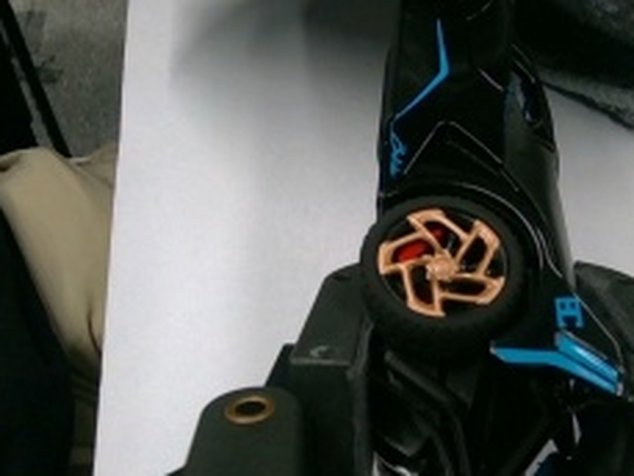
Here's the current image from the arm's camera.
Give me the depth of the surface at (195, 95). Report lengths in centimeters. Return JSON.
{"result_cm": 20.0}
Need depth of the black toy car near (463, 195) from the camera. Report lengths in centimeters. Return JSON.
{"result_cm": 7.9}
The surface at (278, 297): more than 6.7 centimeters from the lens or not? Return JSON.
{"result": true}
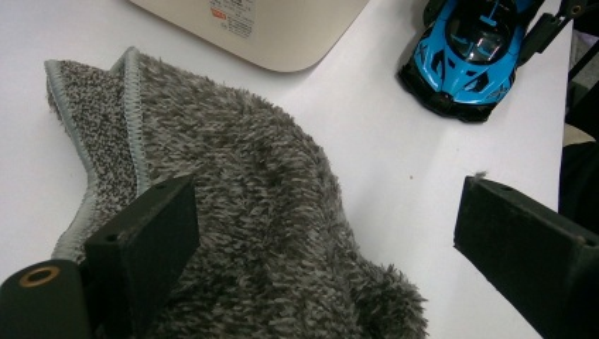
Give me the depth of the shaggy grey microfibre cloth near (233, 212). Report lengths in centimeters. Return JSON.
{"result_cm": 11.8}
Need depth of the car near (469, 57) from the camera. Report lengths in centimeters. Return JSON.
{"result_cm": 20.1}
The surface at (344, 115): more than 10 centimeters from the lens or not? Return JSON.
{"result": true}
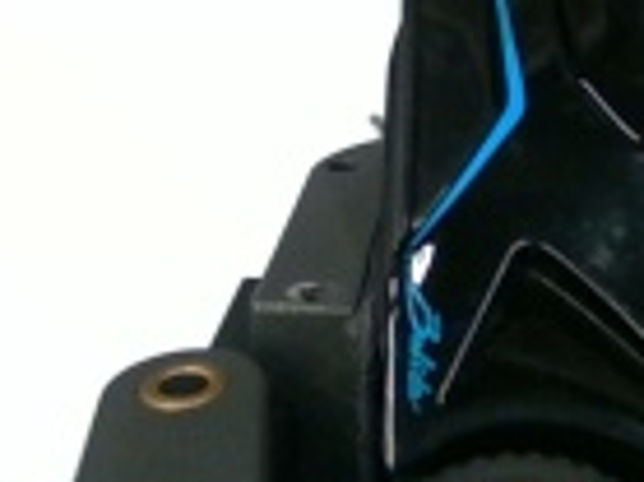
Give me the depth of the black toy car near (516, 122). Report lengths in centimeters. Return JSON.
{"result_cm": 7.8}
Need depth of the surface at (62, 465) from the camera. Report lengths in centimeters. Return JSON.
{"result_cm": 15.0}
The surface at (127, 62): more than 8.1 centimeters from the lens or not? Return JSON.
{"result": true}
